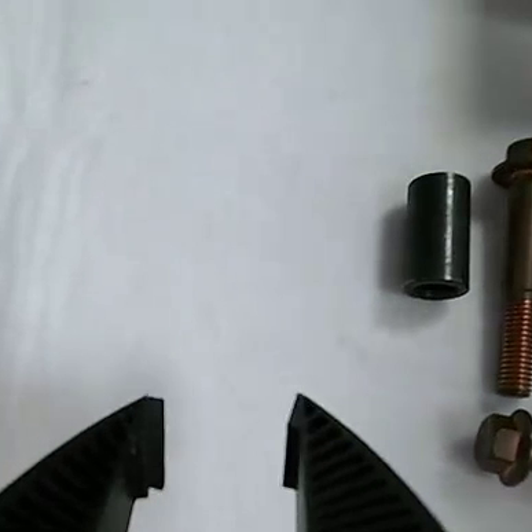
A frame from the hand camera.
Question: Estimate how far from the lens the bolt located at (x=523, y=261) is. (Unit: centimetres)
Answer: 17.6 cm

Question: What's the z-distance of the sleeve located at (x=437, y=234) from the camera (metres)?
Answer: 0.175 m

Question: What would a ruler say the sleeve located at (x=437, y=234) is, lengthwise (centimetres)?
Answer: 3.7 cm

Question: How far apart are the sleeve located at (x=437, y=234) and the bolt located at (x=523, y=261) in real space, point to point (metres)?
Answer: 0.025 m

